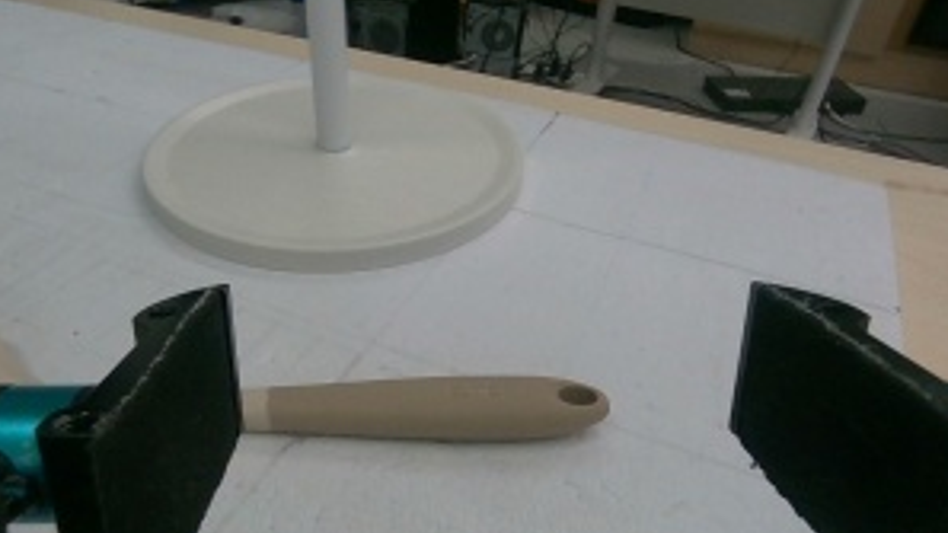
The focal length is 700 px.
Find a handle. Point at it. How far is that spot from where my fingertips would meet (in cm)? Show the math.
Where the fingertips would meet: at (469, 339), depth ≈ 11.2 cm
Handle: at (432, 406), depth ≈ 23.3 cm
Ahead = object depth - fingertip depth = 23.3 - 11.2 = 12.1 cm
Right of the fingertips ≈ -0.3 cm
Down from the fingertips ≈ 3.0 cm
Distance = √(ahead² + right² + down²) = √(12.1² + (-0.3)² + 3.0²) = 12.5 cm
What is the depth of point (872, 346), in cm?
7.8
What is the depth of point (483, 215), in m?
0.338
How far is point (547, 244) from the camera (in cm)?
33.8
